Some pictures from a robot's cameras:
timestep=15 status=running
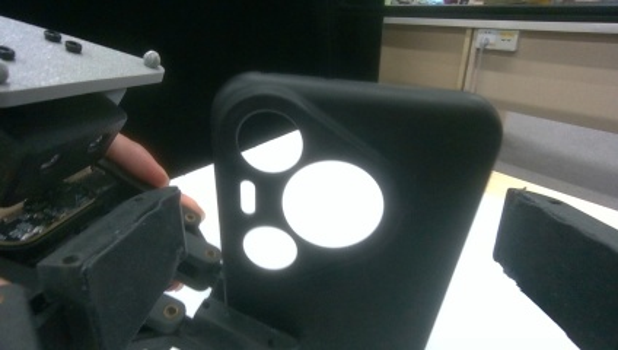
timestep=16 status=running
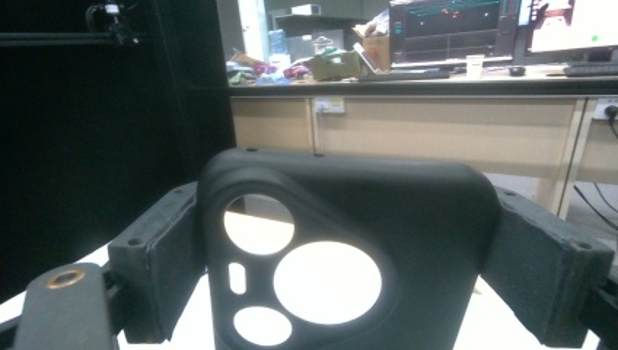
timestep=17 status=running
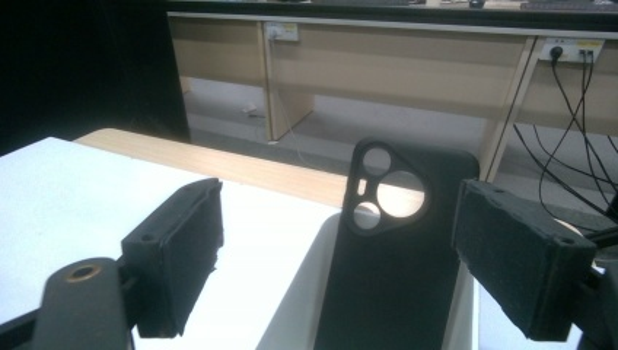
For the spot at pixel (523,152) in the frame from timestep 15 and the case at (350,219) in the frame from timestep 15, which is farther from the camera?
the spot at pixel (523,152) in the frame from timestep 15
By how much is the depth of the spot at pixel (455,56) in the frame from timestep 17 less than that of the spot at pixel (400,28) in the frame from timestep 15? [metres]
0.38 m
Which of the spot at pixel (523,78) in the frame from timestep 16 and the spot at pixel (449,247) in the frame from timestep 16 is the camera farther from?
the spot at pixel (523,78) in the frame from timestep 16
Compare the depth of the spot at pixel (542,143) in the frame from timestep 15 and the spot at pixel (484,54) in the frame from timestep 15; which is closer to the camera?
the spot at pixel (484,54) in the frame from timestep 15
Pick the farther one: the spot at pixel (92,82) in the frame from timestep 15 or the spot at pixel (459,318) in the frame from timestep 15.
the spot at pixel (459,318) in the frame from timestep 15
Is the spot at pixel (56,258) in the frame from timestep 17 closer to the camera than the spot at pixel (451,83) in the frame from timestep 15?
yep
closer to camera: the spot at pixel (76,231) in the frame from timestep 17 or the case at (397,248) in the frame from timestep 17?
the case at (397,248) in the frame from timestep 17
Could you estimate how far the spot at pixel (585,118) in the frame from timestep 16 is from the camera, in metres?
about 1.22 m
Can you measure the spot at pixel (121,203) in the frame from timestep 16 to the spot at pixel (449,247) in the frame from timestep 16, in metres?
about 1.54 m
